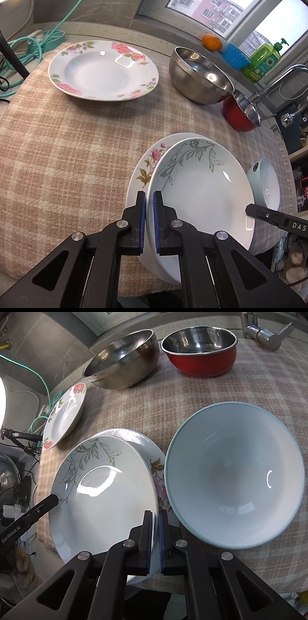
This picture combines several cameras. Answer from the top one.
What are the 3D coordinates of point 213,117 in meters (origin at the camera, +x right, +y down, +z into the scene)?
(0.128, -0.080, 0.287)

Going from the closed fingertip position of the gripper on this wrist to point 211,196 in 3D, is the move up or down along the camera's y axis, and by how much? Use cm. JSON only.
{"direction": "down", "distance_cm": 2.0}

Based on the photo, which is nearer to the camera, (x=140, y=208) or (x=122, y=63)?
(x=140, y=208)

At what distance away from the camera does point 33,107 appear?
146 millimetres

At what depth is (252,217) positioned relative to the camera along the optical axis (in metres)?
0.163

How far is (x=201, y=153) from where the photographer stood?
187 millimetres

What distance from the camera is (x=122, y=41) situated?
0.347 m

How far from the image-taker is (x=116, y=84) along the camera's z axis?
0.215 meters

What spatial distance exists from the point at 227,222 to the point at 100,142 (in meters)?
0.206

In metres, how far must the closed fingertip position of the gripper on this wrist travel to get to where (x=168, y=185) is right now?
0.036

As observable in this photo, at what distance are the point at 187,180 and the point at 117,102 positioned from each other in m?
0.147

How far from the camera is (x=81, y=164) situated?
15.3 cm

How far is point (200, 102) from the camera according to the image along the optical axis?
0.839 feet

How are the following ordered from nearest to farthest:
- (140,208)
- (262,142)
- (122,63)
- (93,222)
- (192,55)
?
(140,208), (93,222), (122,63), (192,55), (262,142)

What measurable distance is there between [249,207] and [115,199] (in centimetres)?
18.8

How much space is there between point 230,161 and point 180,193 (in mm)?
97

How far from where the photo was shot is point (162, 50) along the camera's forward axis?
0.387 meters

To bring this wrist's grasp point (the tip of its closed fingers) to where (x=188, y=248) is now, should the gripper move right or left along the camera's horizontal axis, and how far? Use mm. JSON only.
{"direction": "right", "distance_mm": 21}

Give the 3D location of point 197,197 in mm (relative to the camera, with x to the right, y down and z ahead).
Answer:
(56, 55, 173)

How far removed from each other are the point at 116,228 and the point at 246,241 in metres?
0.190

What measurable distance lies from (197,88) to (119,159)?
172mm

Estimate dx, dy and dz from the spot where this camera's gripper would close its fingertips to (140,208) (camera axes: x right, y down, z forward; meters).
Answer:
(-0.005, -0.001, -0.035)

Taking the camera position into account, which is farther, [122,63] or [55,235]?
[122,63]

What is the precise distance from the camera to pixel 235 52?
0.366 m

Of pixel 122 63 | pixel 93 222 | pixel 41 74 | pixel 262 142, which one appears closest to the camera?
pixel 93 222

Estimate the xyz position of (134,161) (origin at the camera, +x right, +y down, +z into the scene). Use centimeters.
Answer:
(-2.4, 0.9, 18.1)

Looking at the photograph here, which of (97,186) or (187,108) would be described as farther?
(187,108)
